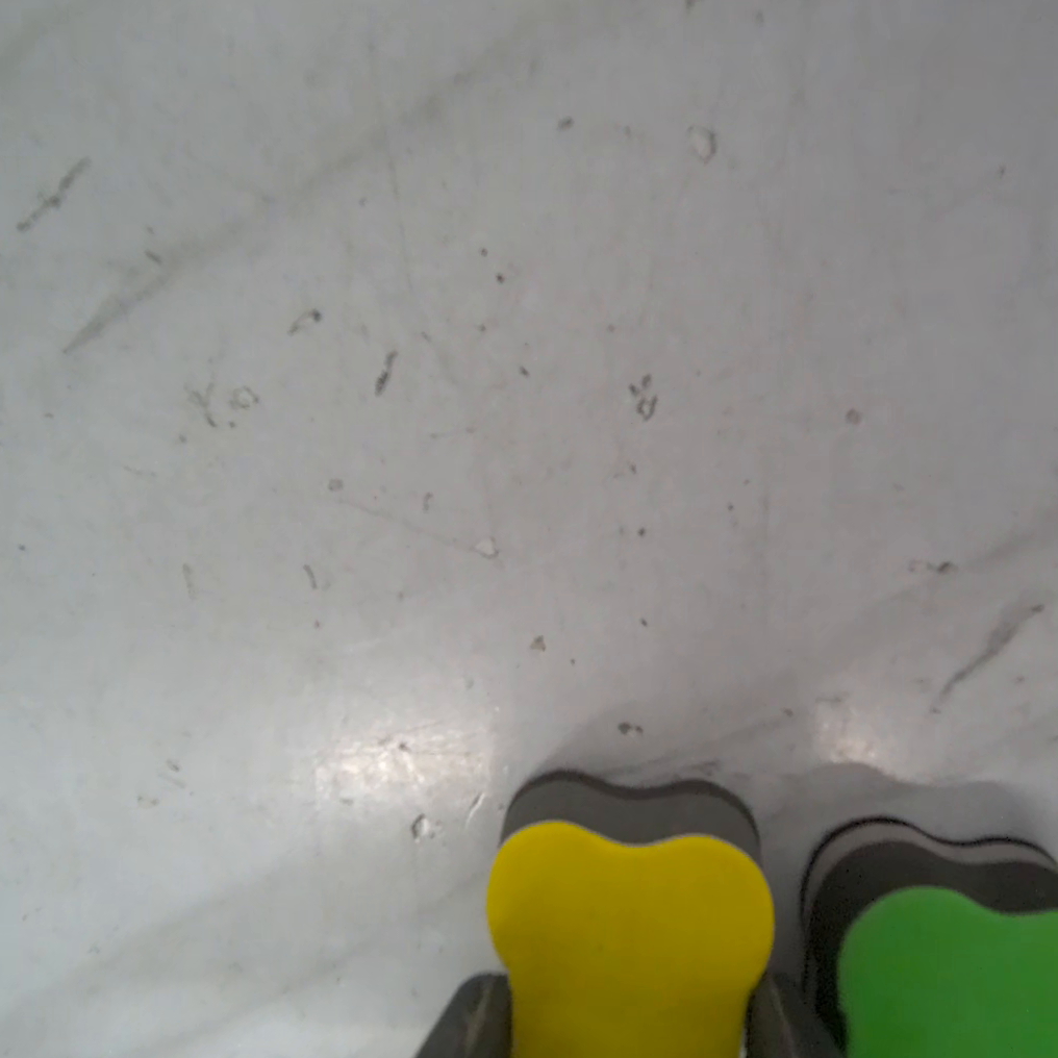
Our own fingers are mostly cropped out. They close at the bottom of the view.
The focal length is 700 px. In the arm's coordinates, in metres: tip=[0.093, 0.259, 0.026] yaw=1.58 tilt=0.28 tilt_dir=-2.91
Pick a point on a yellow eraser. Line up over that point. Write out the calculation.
Yellow eraser: at (627, 930)
Where the gripper would land: (631, 1015)
Error right in the image ≈ 0.000 m
Error up in the image ≈ 0.016 m
Image right, in the arm's axes = (cos(yaw), sin(yaw)) = (cos(1.58), sin(1.58)) = (-0.009, 1.000)
Image up, in the arm's axes = (-sin(yaw), cos(yaw)) = (-1.000, -0.009)
Move = error right · image right + error up · image up = 0.000 · (-0.009, 1.000) + 0.016 · (-1.000, -0.009) = (-0.016, 0.000) m
Goal = tip + move = (0.093, 0.259) + (-0.016, 0.000) = (0.077, 0.259) m
Length of the move = √((-0.016)² + 0.000²) = 0.016 m
Lined up before the move (within 0.02 m)? 0.016 < 0.02, so yes
